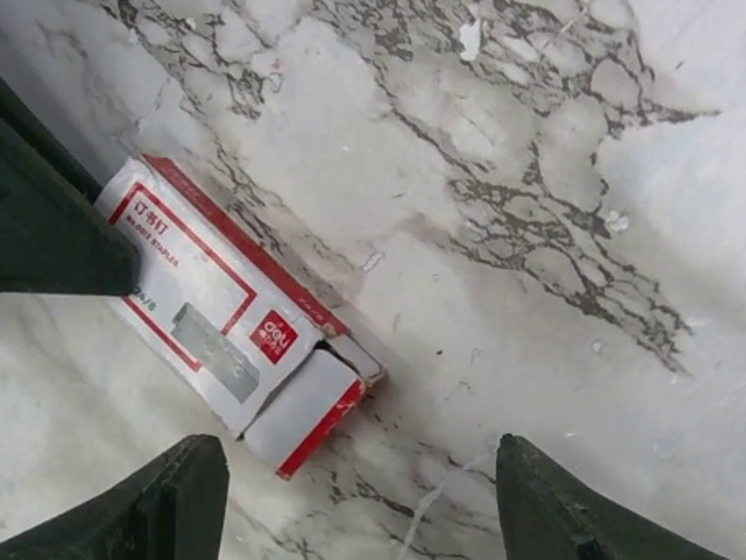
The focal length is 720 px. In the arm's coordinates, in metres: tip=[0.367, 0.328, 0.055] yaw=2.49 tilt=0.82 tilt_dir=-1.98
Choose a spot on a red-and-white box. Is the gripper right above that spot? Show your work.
Red-and-white box: at (250, 339)
Where the gripper would land: (401, 419)
Error right in the image ≈ -0.034 m
Error up in the image ≈ 0.022 m
Image right, in the arm's axes = (cos(yaw), sin(yaw)) = (cos(2.49), sin(2.49)) = (-0.795, 0.606)
Image up, in the arm's axes = (-sin(yaw), cos(yaw)) = (-0.606, -0.795)
Move = error right · image right + error up · image up = -0.034 · (-0.795, 0.606) + 0.022 · (-0.606, -0.795) = (0.014, -0.038) m
New position = tip + move = (0.367, 0.328) + (0.014, -0.038) = (0.381, 0.290) m
Length of the move = √(0.014² + (-0.038)²) = 0.040 m
Lined up (within 0.02 m)? 0.040 ≥ 0.02, so no
